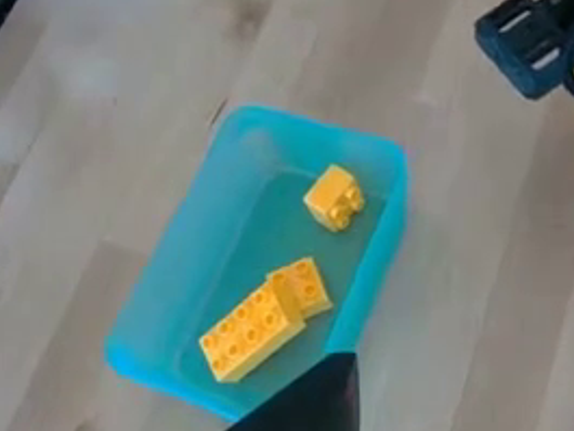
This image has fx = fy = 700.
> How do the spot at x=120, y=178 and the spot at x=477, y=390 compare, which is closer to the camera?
I'd say the spot at x=477, y=390.
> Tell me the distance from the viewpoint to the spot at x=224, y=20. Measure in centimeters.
Depth: 60.8 centimetres.
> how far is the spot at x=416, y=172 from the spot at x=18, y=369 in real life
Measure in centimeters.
Close to 30.7 centimetres.
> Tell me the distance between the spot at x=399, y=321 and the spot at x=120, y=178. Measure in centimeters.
It comes to 24.6 centimetres.
